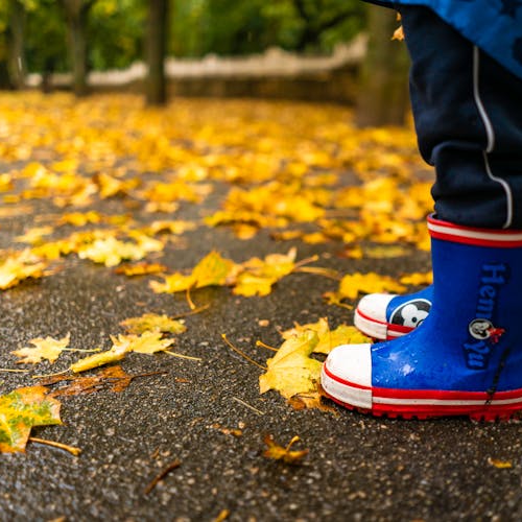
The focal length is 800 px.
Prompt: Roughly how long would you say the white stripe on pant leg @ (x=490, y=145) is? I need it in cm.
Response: ~13.9 centimeters

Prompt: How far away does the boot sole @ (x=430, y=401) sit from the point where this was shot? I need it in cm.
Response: ~68.4 centimeters

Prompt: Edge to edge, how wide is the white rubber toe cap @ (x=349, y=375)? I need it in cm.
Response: ~5.3 centimeters

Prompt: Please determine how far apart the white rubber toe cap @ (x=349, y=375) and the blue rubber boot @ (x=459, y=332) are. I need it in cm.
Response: ~10.2 centimeters

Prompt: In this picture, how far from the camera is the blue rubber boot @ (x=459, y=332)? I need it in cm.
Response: ~67.3 centimeters

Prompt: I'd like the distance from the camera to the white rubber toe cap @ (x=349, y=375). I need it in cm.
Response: ~69.4 centimeters

